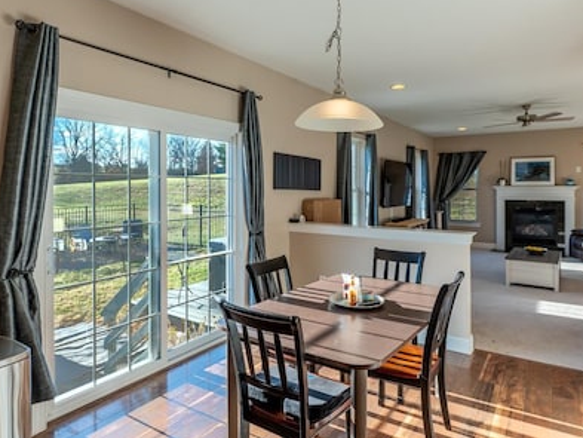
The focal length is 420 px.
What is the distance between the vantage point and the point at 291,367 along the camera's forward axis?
2367mm

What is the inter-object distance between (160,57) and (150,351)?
7.49ft

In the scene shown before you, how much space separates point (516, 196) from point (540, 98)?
150 inches

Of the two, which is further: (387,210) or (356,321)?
(387,210)

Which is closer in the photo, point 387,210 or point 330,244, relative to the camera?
point 330,244

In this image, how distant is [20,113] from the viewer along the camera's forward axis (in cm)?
236

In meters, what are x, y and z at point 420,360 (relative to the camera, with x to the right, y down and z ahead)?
(0.75, 0.82, 2.42)

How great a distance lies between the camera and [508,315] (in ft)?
15.3

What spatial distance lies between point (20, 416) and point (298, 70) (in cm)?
371

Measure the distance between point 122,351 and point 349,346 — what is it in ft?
6.63

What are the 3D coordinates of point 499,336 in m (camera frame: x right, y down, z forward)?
(2.03, 1.14, 4.03)

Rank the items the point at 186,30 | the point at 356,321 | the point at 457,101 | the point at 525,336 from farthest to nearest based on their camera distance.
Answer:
the point at 457,101 > the point at 525,336 > the point at 186,30 > the point at 356,321

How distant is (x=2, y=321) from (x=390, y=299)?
2221 mm

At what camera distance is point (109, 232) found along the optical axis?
3027 mm

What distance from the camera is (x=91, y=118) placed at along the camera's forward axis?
9.25 feet

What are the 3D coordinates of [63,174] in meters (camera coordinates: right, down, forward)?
(-1.46, -0.29, 2.74)

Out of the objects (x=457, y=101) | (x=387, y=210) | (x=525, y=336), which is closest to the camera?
(x=525, y=336)

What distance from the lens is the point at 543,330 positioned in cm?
416

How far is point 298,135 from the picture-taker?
4829 millimetres

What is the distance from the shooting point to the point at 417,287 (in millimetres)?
2862

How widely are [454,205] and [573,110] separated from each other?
12.1 feet

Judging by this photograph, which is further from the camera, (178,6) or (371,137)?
(371,137)

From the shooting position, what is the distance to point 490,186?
9.43 meters
